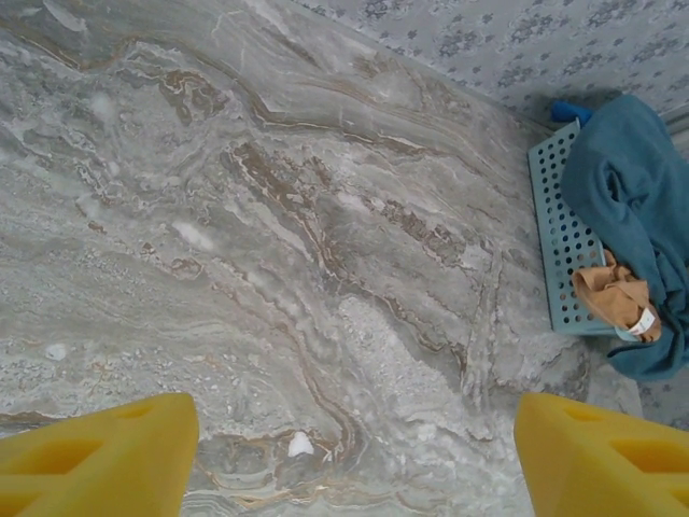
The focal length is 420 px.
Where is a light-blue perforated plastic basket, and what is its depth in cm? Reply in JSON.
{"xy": [551, 221], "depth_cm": 56.4}
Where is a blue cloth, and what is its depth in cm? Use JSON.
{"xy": [630, 183], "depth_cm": 49.5}
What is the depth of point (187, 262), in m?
0.308
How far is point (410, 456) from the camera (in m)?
0.378
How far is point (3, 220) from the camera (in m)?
0.252
